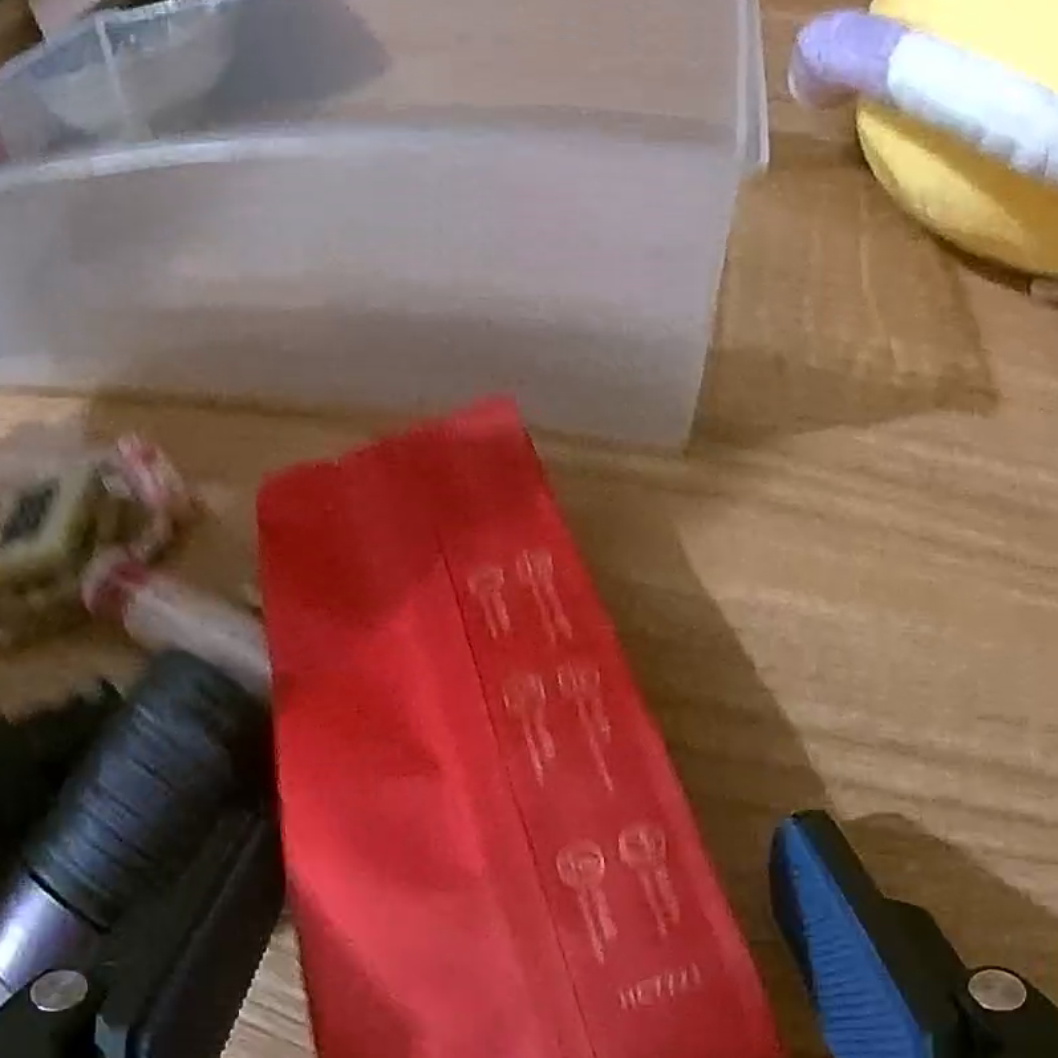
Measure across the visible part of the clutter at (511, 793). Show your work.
Actual span ≈ 5.1 cm
Edge pixels: (286, 863), (663, 747)
Apparent span = √((663 - 286)² + (863 - 747)²) = 394 px
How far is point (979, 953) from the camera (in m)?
0.112
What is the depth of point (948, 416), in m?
0.183
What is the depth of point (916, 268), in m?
0.221
